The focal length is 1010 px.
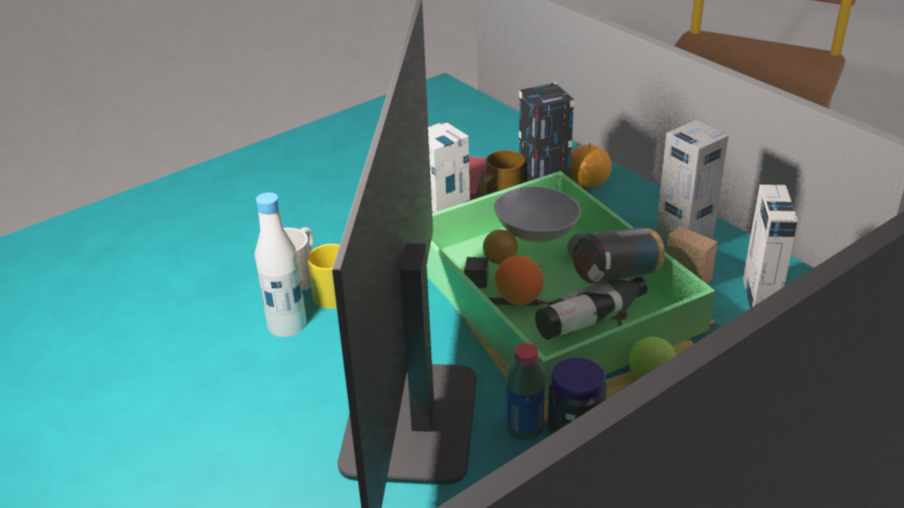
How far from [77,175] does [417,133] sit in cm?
217.8

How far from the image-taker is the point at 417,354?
126.9 centimetres

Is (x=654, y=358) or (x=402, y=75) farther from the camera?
(x=654, y=358)

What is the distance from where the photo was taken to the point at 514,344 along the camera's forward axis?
1.426m

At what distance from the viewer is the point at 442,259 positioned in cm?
156.5

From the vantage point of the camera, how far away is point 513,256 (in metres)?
1.540

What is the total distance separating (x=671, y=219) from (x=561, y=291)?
0.747ft

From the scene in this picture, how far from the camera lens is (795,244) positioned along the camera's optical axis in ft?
5.860

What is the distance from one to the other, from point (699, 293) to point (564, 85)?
0.782 metres

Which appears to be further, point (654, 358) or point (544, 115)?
point (544, 115)

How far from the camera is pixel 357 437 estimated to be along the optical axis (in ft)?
3.185

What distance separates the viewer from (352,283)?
2.976ft

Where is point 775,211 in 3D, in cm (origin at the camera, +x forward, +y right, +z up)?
(145.0, 46.7, 6.2)

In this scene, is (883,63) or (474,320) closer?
(474,320)

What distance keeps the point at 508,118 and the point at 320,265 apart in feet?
2.129

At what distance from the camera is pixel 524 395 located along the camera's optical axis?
1296mm

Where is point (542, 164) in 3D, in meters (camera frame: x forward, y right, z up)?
(1.756, 0.157, 0.157)
